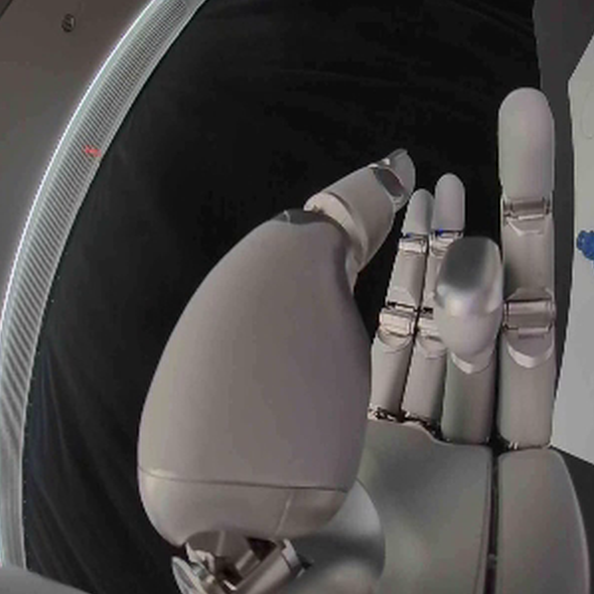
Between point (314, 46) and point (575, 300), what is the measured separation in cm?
84.7

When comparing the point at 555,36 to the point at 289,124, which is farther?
the point at 289,124

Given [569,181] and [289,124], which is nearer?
[569,181]

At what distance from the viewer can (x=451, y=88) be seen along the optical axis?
507mm

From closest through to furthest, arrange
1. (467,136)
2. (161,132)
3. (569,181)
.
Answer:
(569,181) < (467,136) < (161,132)

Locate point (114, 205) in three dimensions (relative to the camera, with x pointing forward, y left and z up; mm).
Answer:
(970, 762, 274)

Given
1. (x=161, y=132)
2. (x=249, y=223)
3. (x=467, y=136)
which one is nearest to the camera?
(x=467, y=136)

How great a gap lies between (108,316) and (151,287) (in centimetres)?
25.0

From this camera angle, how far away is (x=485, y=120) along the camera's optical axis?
18.53 inches

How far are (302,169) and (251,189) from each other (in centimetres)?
14.6

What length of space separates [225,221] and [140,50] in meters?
1.066

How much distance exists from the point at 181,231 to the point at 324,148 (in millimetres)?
458

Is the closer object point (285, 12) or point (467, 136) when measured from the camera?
point (467, 136)

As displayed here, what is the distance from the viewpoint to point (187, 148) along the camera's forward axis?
83.1cm

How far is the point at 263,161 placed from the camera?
68.7cm

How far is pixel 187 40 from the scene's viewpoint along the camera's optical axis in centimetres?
103.0

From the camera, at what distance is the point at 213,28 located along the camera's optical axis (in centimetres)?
95.7

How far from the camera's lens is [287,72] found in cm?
71.5

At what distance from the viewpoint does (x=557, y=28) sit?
0.220 m

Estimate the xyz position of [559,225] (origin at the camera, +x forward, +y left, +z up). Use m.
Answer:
(0.228, -0.324, 0.065)

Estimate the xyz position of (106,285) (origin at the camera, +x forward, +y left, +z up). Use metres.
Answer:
(0.893, 0.713, 0.018)

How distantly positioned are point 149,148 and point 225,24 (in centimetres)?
53.1

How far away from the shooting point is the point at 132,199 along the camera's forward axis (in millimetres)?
920
